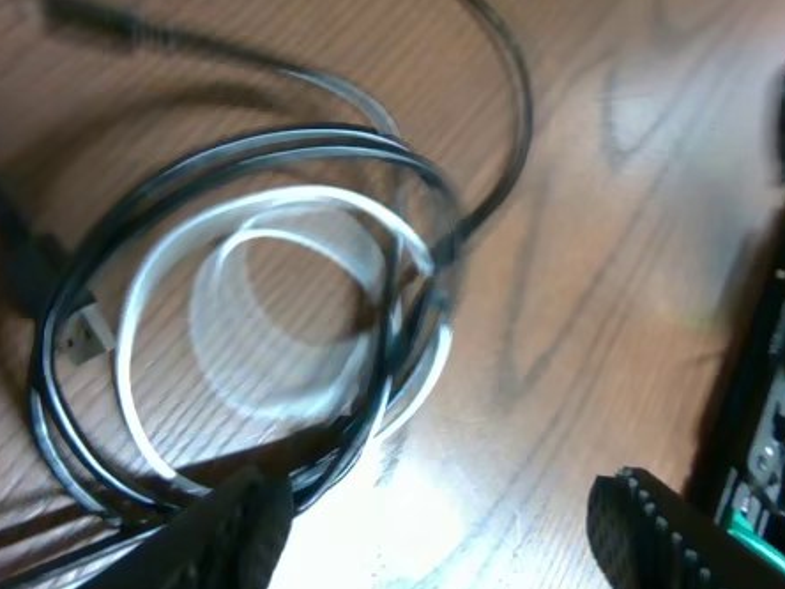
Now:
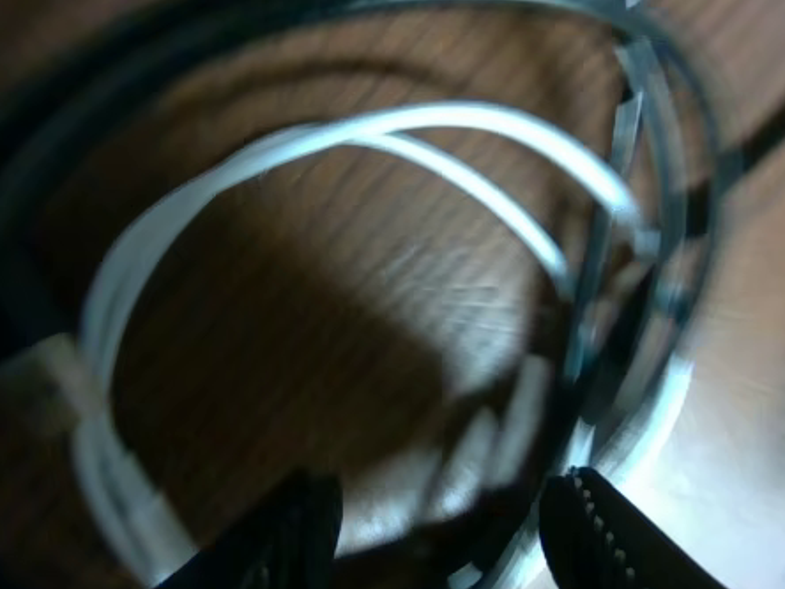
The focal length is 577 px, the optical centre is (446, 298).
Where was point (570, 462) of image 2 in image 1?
[387, 398]
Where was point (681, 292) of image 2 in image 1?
[443, 294]
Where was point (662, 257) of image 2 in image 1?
[433, 274]
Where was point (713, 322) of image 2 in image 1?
[460, 315]
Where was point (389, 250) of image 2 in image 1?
[280, 267]
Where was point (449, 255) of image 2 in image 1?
[313, 271]
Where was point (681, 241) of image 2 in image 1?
[443, 265]
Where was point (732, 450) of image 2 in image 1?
[481, 393]
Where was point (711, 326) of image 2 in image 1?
[460, 317]
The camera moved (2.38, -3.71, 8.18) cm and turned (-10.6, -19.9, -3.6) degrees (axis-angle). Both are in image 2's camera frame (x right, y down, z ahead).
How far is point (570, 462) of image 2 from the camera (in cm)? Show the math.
Same point in image 1: (387, 398)
Lens distortion: small
With the camera's turn undone = (387, 398) rotated by (10.6, 19.9, 3.6) degrees = (587, 293)
Disparity in y = 293 - 462 = -169 px
Pixels from centre = 293 - 298 = -5 px
Depth = (focal length * move down - pixels from centre * move ahead) / disparity = (577 * (-3.71) - (-5) * 8.18) / (-169) = (-2140.67 - (-40.9)) / (-169) = -2099.77 / (-169) = 12.4 cm
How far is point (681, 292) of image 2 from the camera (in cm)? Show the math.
Same point in image 1: (443, 294)
Lens distortion: small
With the camera's turn undone = (443, 294) rotated by (10.6, 19.9, 3.6) degrees = (658, 188)
Disparity in y = 188 - 292 = -104 px
Pixels from centre = 188 - 298 = -110 px
Depth = (focal length * move down - pixels from centre * move ahead) / disparity = (577 * (-3.71) - (-110) * 8.18) / (-104) = (-2140.67 - (-899.8)) / (-104) = -1240.87 / (-104) = 11.9 cm
